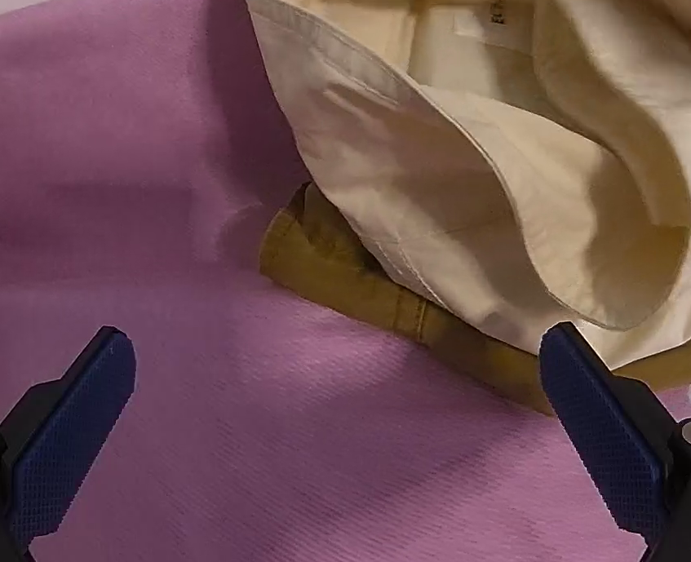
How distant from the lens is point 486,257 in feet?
0.452

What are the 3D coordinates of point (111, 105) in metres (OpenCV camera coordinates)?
(-0.090, -0.064, 0.168)

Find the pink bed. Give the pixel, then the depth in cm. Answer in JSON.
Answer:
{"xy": [255, 478], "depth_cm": 13.8}

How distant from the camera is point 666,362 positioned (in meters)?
0.140

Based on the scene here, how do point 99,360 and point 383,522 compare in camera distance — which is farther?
point 383,522

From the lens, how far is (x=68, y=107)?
16.4 cm

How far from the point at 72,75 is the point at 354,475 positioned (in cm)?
17.0

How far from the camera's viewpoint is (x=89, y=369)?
8.9 centimetres

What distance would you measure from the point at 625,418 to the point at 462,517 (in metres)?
0.071

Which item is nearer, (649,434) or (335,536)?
(649,434)

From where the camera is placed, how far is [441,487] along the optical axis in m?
0.137

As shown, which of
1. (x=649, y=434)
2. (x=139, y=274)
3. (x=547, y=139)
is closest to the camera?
(x=649, y=434)

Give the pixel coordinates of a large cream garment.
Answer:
(541,86)

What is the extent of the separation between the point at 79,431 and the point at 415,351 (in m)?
0.106

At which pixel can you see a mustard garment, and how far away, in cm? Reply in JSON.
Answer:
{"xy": [337, 266], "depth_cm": 16.8}

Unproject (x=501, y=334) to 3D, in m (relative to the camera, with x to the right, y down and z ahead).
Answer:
(0.045, 0.017, 0.142)

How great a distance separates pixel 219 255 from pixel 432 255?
8.3 cm

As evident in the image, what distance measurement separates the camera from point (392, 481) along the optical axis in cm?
13.8

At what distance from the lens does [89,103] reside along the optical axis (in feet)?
0.543

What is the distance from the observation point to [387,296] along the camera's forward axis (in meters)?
0.162
